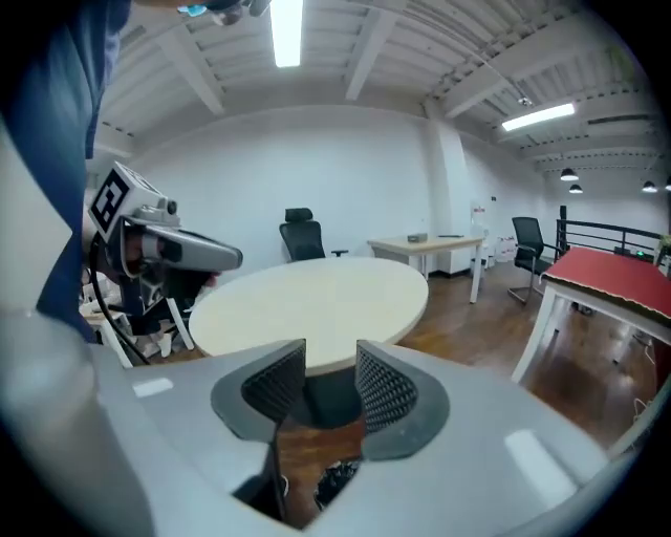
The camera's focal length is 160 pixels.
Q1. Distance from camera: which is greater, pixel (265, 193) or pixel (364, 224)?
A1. The more distant is pixel (364, 224).

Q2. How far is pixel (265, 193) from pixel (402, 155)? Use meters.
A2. Approximately 1.81 m.

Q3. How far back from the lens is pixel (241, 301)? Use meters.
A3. It's roughly 0.52 m from the lens.

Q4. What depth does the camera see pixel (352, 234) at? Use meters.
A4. The depth is 1.92 m.

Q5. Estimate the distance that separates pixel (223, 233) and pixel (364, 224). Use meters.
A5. roughly 1.71 m

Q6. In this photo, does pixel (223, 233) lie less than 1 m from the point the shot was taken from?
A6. No.

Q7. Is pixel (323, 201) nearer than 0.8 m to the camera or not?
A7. No.

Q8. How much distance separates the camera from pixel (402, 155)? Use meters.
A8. I'd say 1.79 m.

